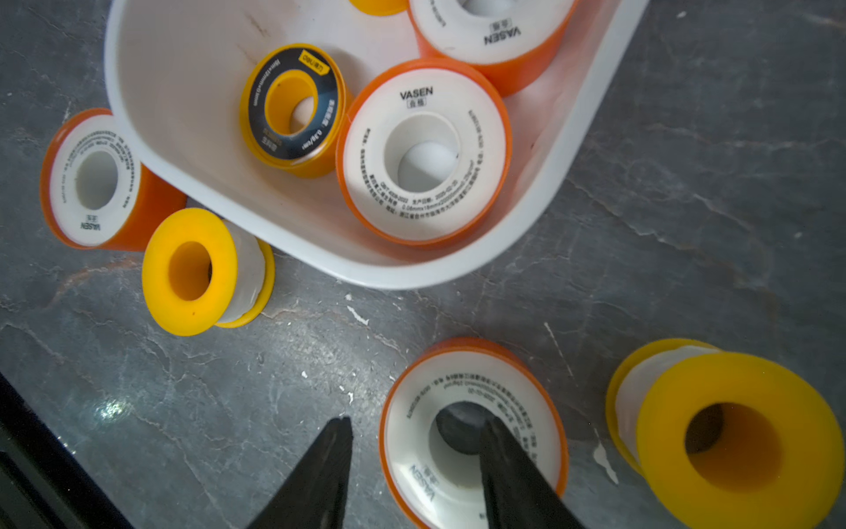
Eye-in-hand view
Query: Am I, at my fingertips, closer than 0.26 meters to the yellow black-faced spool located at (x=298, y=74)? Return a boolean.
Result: True
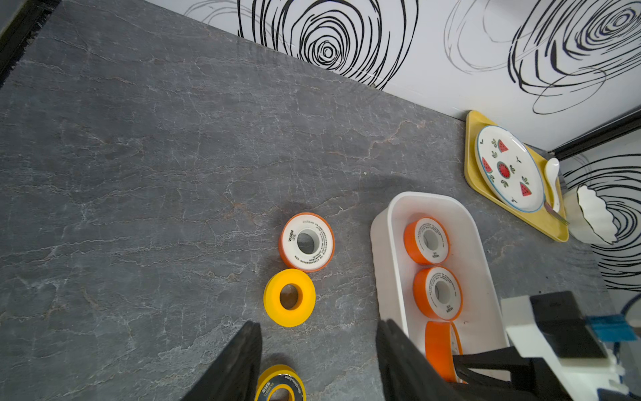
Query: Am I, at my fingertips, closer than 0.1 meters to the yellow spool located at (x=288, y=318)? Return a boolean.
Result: False
